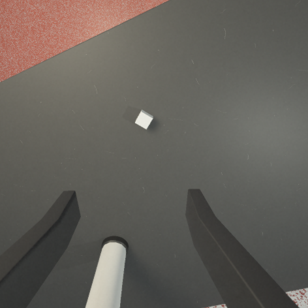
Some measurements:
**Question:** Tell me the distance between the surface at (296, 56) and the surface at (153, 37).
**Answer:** They're about 30 cm apart.

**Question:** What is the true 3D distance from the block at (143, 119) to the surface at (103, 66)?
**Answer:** 14 cm

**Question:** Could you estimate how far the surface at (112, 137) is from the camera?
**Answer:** It's about 45 cm away.

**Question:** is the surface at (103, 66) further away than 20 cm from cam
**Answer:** yes

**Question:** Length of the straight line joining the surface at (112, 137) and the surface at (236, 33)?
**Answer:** Roughly 35 cm.

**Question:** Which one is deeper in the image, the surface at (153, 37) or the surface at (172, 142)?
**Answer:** The surface at (172, 142), I'd say.

